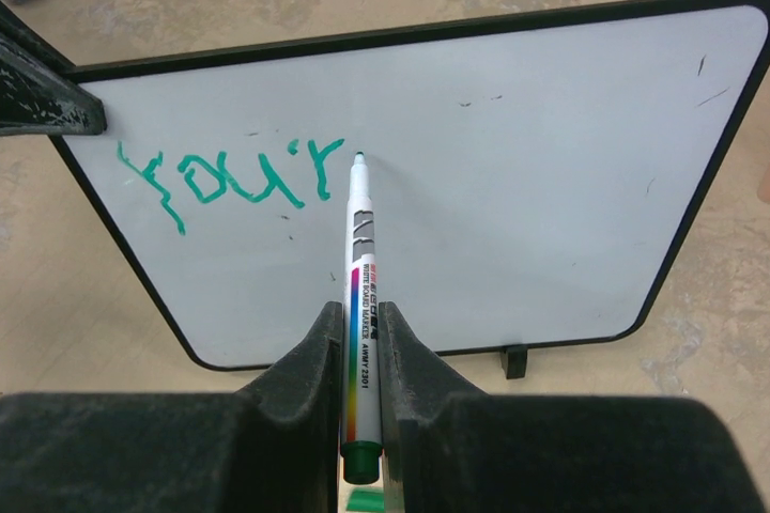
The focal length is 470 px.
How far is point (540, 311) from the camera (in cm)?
28.8
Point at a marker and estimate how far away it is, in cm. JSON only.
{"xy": [362, 268], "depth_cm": 15.1}
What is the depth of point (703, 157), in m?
0.212
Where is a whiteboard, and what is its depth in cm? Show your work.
Pixel: (504, 191)
Edge pixels: (106, 224), (720, 162)
Span in pixels = sqrt((720 - 106)^2 + (224 - 162)^2) = 617 px
True span: about 30.1 cm
Depth = focal length * true span / span in pixels = 470 * 30.1 / 617 = 22.9 cm
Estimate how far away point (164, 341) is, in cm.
35.3
